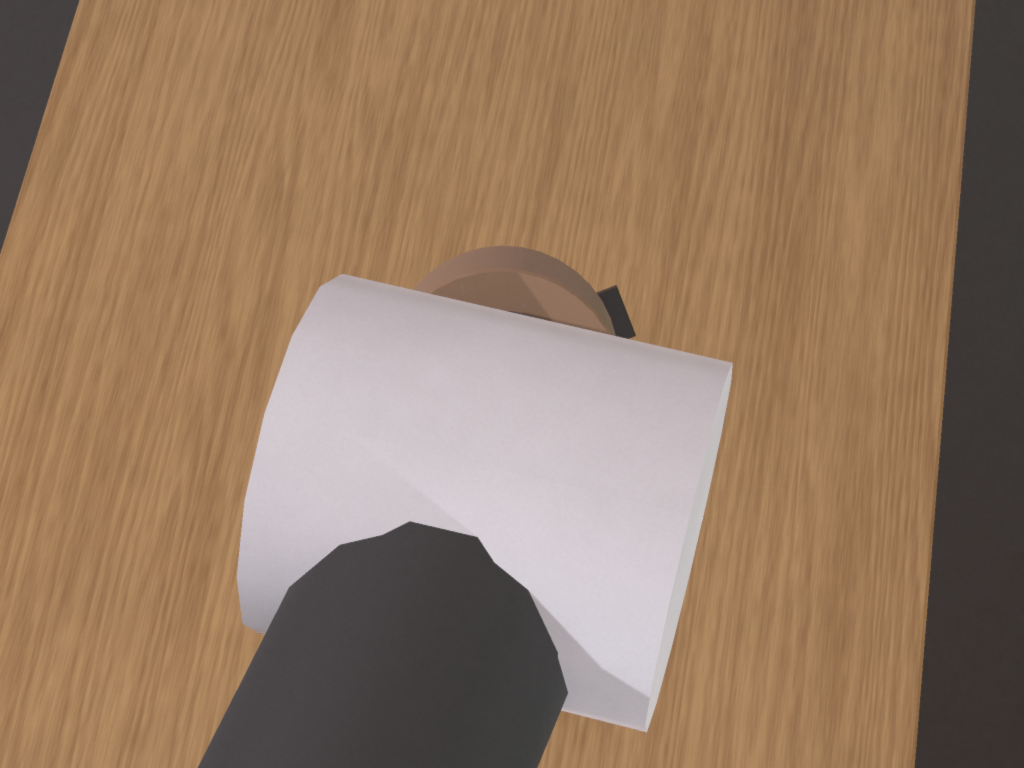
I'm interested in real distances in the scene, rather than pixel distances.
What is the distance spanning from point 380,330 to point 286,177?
745mm

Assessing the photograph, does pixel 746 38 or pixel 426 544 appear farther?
pixel 746 38

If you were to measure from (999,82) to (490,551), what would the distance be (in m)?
1.896

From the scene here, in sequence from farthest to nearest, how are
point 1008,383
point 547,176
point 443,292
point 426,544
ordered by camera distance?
point 1008,383 → point 547,176 → point 443,292 → point 426,544

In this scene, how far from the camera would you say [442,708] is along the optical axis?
471 mm

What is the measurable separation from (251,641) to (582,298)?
49.0cm

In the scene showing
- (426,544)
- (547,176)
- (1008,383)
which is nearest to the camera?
(426,544)

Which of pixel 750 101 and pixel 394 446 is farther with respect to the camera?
pixel 750 101

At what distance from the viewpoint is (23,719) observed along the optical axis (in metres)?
1.096

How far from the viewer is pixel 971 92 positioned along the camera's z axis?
2.268 metres

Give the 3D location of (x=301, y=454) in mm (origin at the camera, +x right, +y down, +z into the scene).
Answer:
(-50, 17, 497)

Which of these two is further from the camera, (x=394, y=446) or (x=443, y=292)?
(x=443, y=292)

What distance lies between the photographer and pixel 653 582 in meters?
0.485

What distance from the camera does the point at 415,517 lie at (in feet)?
1.618

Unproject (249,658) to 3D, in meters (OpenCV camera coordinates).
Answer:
(-0.139, 0.145, 1.109)

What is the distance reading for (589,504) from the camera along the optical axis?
0.488 m

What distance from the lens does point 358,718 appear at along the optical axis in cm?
46.6

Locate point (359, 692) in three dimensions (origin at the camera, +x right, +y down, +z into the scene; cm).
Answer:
(-3.4, 6.9, 46.9)

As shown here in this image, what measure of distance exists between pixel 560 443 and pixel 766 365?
0.699 m

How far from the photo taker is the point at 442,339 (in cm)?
51.2

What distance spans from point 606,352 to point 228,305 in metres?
0.716

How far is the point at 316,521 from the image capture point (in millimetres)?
497

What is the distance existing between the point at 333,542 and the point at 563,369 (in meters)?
0.069
